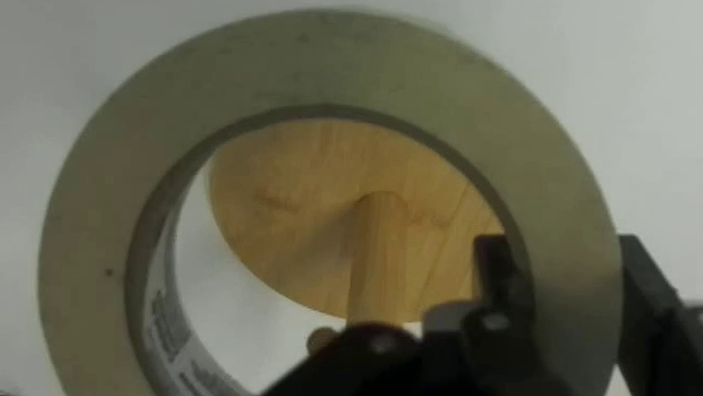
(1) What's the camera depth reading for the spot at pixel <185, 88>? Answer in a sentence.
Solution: The camera is 13.8 cm from the spot at pixel <185, 88>.
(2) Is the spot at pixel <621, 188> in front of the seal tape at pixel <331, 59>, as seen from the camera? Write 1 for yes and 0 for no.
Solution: 0
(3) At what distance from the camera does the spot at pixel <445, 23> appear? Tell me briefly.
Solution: About 30.9 cm.
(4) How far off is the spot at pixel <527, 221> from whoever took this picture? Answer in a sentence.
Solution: The spot at pixel <527, 221> sits about 14.2 cm away.
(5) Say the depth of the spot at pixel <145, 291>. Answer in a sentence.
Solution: It's roughly 15.6 cm from the lens.
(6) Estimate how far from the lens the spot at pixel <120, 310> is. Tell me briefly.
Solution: Around 15.2 cm.
